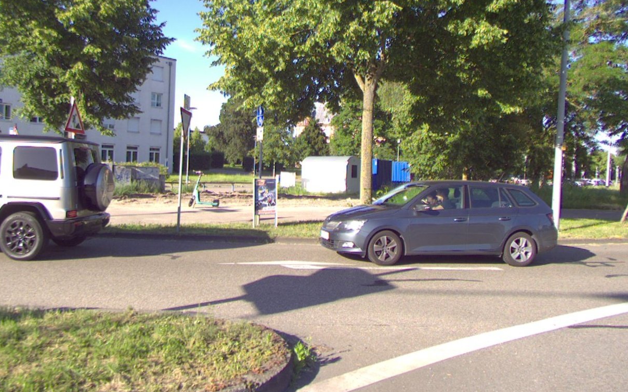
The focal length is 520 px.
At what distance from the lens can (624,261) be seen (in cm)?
1035

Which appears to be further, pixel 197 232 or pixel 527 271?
pixel 197 232

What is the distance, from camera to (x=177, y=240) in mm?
10488

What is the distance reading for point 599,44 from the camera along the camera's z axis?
27.6m

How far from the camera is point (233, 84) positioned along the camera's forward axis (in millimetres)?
12644

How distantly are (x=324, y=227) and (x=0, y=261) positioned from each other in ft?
17.8

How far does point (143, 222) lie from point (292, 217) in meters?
4.66

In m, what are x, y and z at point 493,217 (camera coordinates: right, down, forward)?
(3.01, 0.34, 9.38)

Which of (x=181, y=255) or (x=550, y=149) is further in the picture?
(x=550, y=149)

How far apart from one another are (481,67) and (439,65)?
4.43ft

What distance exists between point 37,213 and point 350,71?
1003cm

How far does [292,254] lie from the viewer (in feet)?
30.9

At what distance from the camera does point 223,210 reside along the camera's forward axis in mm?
16546

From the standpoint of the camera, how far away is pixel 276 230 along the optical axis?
1176 cm

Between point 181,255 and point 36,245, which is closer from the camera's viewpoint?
point 36,245

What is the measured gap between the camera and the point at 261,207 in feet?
42.8

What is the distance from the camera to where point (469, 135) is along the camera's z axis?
2582 centimetres

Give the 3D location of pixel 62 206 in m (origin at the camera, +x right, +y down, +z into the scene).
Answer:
(-3.90, 0.17, 7.56)

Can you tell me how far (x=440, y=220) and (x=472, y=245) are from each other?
0.73 meters

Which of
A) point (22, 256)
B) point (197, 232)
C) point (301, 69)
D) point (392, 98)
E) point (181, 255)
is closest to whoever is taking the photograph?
point (22, 256)

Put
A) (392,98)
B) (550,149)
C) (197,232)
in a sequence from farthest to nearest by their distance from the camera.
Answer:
1. (550,149)
2. (392,98)
3. (197,232)

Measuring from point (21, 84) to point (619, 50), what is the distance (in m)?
26.9

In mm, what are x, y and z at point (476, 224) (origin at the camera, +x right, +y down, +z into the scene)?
(2715, 461, 9313)
